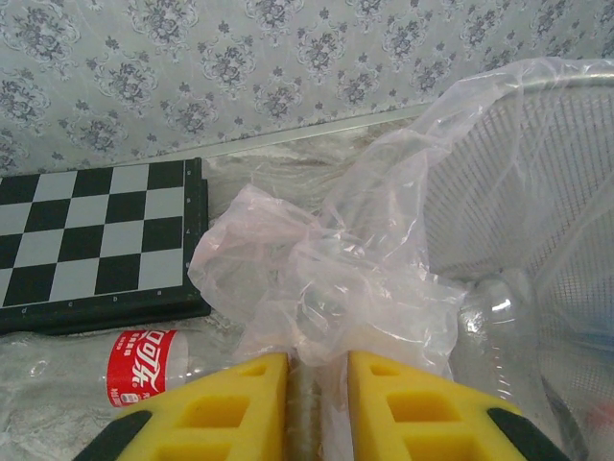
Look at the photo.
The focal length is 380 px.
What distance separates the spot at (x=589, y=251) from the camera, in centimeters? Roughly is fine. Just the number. 21
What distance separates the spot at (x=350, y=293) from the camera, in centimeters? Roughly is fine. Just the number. 9
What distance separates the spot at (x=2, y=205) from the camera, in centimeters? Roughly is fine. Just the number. 39
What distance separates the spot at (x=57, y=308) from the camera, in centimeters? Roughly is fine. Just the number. 34
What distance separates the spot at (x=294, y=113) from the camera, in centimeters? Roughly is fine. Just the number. 53
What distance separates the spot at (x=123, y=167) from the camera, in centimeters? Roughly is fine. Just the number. 43
